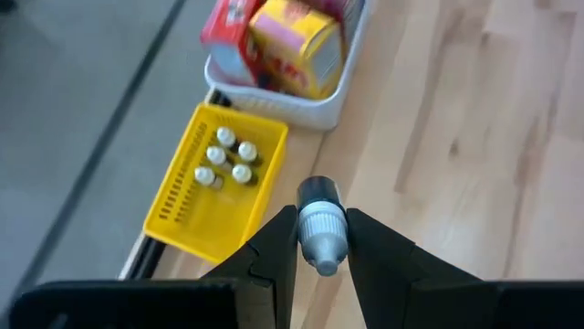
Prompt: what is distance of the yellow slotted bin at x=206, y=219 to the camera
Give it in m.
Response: 0.354 metres

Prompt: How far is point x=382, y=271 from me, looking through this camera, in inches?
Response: 2.8 inches

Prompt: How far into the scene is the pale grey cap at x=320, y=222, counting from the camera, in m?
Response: 0.093 metres

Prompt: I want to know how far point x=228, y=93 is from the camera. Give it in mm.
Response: 313 millimetres

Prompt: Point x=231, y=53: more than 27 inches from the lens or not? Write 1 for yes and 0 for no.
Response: 0

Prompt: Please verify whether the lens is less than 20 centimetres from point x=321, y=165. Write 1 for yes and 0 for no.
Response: 0

